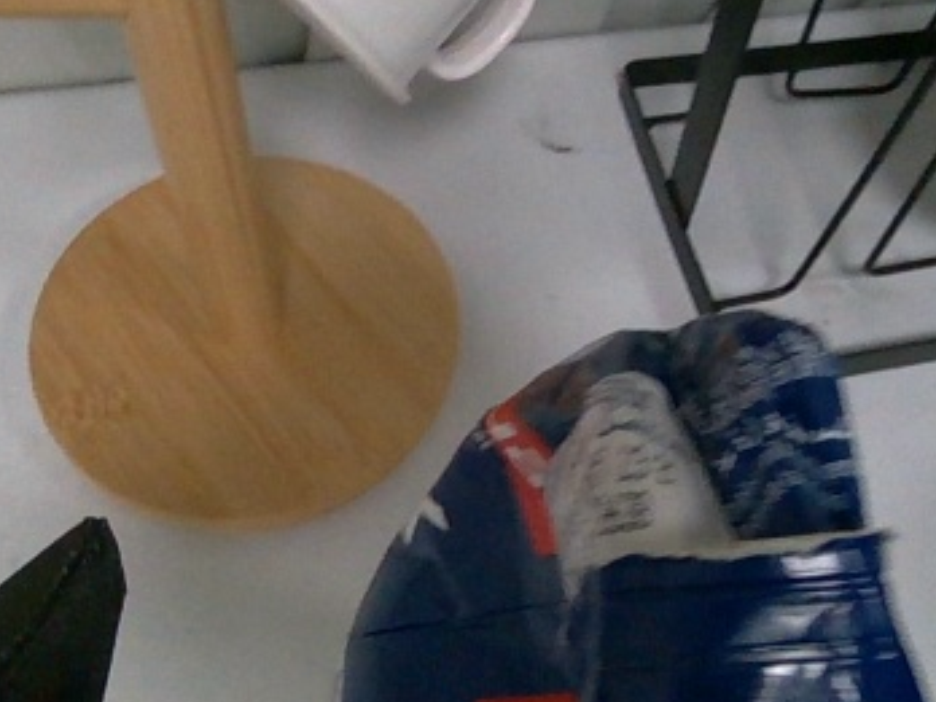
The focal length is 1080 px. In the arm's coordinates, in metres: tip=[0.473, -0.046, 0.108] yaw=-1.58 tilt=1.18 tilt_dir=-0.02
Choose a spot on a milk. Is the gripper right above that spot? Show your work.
Milk: pixel (657, 641)
Where the gripper would land: (534, 532)
Error right in the picture ≈ 0.006 m
Error up in the picture ≈ -0.018 m
Picture right, in the arm's axes = (cos(yaw), sin(yaw)) = (cos(-1.58), sin(-1.58)) = (-0.009, -1.000)
Picture up, in the arm's axes = (-sin(yaw), cos(yaw)) = (1.000, -0.009)
Move = error right * picture right + error up * picture up = 0.006 * (-0.009, -1.000) + (-0.018) * (1.000, -0.009) = (-0.018, -0.006) m
Target = tip + move = (0.473, -0.046) + (-0.018, -0.006) = (0.455, -0.052) m
Distance to move = sqrt((-0.018)^2 + (-0.006)^2) = 0.019 m
Lined up (within 0.02 m)? 0.019 < 0.02, so yes
